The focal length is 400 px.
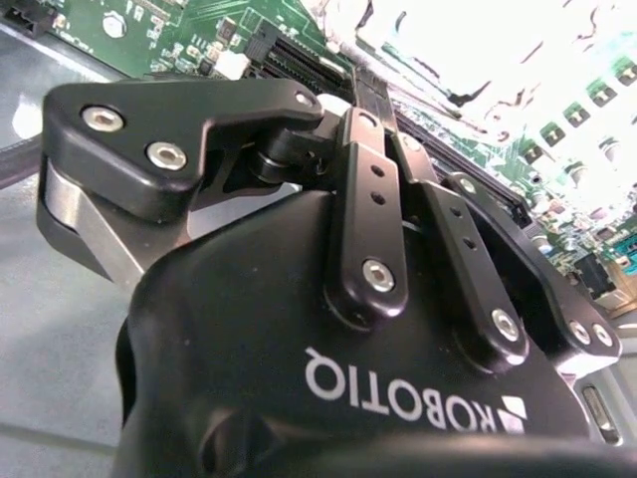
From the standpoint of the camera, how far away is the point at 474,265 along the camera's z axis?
3.11 inches

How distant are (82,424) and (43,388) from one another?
1.1 centimetres

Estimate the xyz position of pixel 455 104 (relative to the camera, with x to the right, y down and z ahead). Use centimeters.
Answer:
(5.2, -5.1, 15.0)

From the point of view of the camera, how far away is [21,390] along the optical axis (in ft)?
0.26

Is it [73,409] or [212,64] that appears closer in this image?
[73,409]

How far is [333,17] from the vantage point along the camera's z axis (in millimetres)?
130

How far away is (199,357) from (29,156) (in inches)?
2.80

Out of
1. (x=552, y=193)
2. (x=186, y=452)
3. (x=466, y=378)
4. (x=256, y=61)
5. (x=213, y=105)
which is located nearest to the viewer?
(x=186, y=452)

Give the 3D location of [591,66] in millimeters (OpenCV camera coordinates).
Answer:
(99, -62, 141)

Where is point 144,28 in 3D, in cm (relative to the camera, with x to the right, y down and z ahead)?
(-6.1, -7.3, 13.7)

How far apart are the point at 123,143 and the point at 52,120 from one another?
1.2 centimetres

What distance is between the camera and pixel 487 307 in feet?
0.23

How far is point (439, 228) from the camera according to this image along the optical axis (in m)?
0.09

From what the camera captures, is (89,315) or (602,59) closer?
(89,315)

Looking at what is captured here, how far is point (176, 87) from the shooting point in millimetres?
85

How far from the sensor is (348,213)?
75 mm

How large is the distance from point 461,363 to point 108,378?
0.07 m

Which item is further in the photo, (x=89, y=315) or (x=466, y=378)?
(x=89, y=315)

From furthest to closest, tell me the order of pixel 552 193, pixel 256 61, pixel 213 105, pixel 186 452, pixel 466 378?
pixel 552 193 → pixel 256 61 → pixel 213 105 → pixel 466 378 → pixel 186 452

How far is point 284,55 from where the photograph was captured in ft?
0.46

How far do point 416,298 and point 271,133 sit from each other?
55 mm

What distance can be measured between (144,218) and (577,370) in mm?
93

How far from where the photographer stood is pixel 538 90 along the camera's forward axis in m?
0.15
